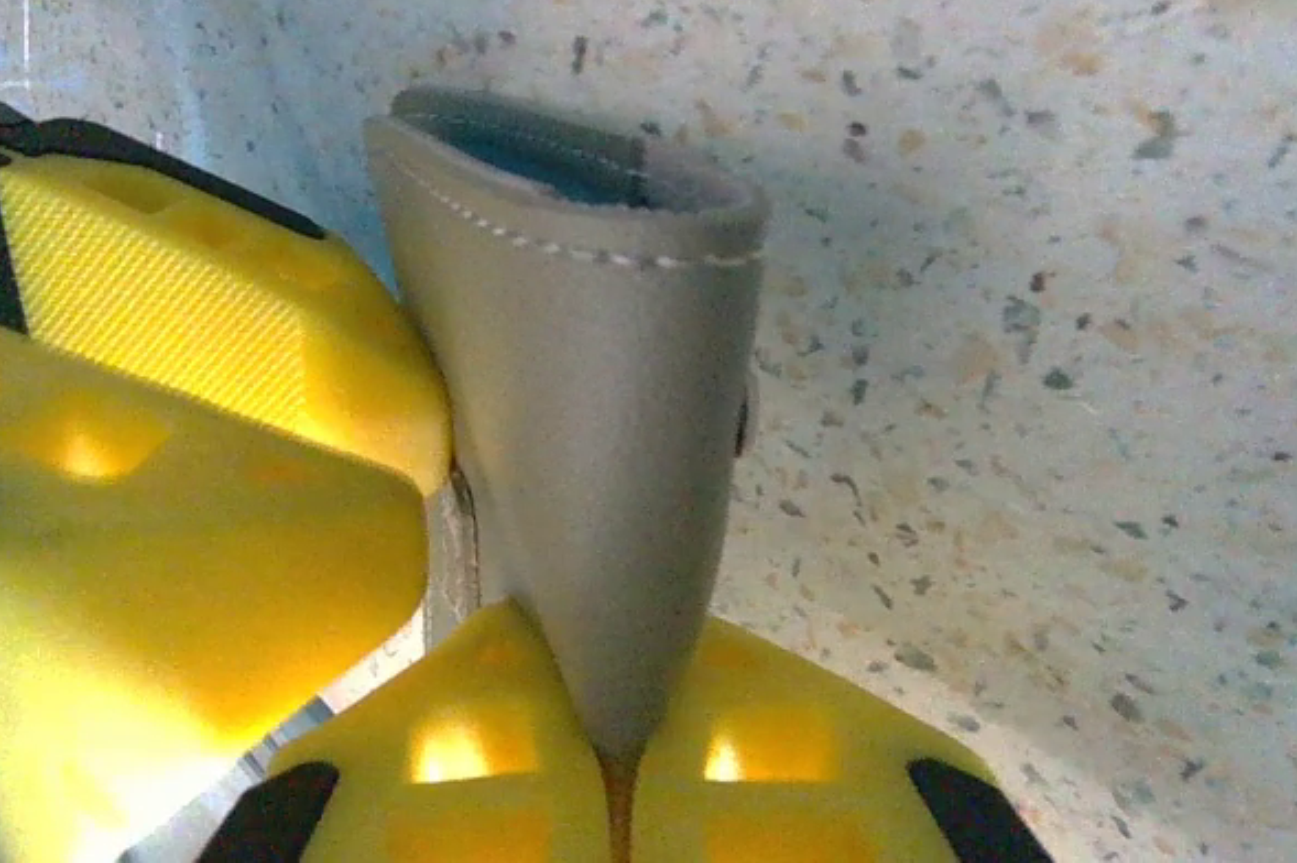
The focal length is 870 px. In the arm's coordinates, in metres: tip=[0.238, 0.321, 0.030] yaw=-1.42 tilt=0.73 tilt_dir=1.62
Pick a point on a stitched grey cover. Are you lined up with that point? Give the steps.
Stitched grey cover: pixel (578, 263)
Going straight down, the gripper lands at: (738, 567)
Offset right in the image ≈ 0.006 m (as if seen from straight overhead; perspective puts the point's pixel left of the landing spot)
Offset up in the image ≈ 0.049 m
Image right, in the arm's axes = (cos(yaw), sin(yaw)) = (cos(-1.42), sin(-1.42)) = (0.150, -0.989)
Image up, in the arm's axes = (-sin(yaw), cos(yaw)) = (0.989, 0.150)
Move = offset right × image right + offset up × image up = 0.006 × (0.150, -0.989) + 0.049 × (0.989, 0.150) = (0.049, 0.001) m
Goal = tip + move = (0.238, 0.321) + (0.049, 0.001) = (0.287, 0.322) m
Distance to move = √(0.049² + 0.001²) = 0.049 m
Lined up (within 0.02 m)? 0.049 ≥ 0.02, so no
